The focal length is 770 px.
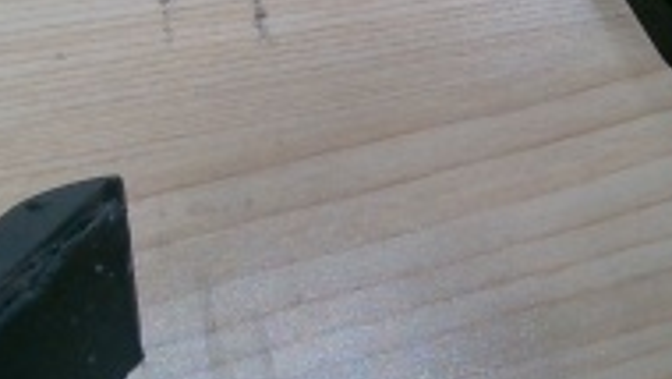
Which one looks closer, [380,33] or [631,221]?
[631,221]

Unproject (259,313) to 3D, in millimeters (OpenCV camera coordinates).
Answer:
(-14, 22, 142)

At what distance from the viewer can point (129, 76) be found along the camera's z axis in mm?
173

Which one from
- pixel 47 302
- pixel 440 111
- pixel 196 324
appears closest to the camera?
pixel 47 302

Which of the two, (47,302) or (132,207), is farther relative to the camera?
(132,207)

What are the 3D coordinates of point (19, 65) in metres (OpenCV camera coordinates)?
(-0.070, -0.028, 0.175)

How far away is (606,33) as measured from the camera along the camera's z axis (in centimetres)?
17.4

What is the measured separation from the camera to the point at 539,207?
0.495 feet

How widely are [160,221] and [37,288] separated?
0.080m

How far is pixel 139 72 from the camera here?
0.173 metres

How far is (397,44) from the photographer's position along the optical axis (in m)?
0.175

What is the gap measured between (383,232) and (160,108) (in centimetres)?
5.6

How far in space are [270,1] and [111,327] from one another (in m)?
0.112

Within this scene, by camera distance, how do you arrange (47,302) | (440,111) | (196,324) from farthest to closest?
1. (440,111)
2. (196,324)
3. (47,302)

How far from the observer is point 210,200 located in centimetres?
15.5

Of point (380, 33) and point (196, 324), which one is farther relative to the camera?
point (380, 33)

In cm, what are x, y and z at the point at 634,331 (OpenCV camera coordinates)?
(5.4, 2.6, 13.7)

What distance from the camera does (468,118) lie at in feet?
0.534

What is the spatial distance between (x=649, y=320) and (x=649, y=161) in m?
0.036

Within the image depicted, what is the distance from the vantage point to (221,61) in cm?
17.4

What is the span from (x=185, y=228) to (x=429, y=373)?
0.178 ft

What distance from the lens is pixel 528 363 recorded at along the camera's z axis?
0.134 m
